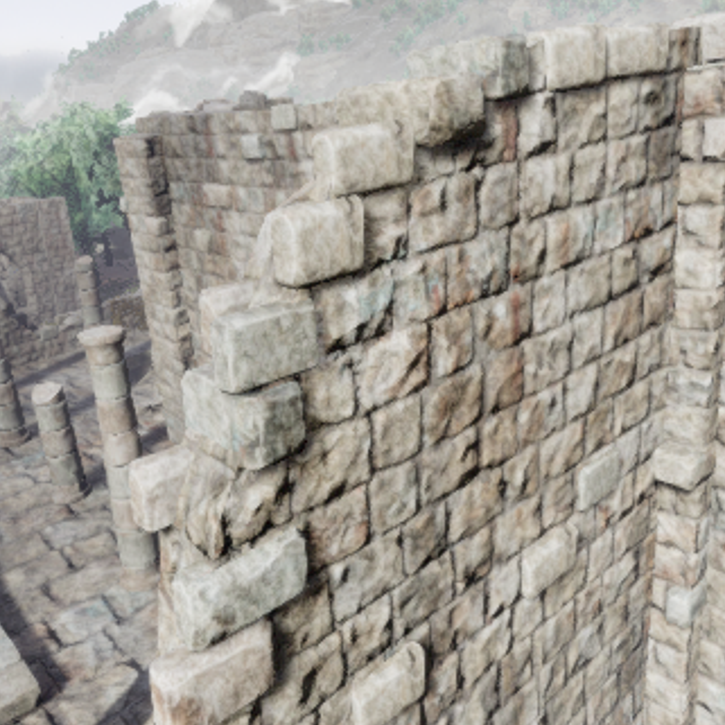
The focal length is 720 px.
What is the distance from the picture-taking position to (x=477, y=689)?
18.6ft

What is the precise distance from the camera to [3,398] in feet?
51.7

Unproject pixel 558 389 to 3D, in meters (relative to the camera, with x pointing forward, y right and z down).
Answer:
(5.50, 1.46, 0.17)

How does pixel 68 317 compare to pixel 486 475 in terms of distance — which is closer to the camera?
pixel 486 475

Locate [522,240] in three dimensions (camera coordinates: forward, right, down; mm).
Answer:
(4832, 1070, -839)

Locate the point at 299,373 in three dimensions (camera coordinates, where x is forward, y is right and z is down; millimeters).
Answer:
(3864, -343, 43)

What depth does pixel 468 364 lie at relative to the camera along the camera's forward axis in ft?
15.5

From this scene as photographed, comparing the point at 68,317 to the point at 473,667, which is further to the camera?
the point at 68,317

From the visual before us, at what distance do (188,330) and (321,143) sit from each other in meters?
10.9

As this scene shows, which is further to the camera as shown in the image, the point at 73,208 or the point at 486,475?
the point at 73,208

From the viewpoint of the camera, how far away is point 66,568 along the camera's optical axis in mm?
11730

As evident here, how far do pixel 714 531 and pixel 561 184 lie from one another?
13.1 ft

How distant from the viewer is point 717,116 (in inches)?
223

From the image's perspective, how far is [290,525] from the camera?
159 inches

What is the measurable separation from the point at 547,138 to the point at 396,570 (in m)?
3.00

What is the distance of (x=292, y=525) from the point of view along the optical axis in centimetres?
405

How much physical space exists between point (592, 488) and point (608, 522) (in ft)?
2.05

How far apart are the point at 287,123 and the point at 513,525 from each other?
6903 mm

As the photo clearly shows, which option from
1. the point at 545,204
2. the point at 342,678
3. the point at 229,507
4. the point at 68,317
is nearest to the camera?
the point at 229,507

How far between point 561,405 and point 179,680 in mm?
3288

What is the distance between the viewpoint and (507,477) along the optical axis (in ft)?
17.4

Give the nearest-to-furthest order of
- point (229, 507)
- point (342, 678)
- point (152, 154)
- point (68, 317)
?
point (229, 507) < point (342, 678) < point (152, 154) < point (68, 317)

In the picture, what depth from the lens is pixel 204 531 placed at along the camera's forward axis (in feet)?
12.5
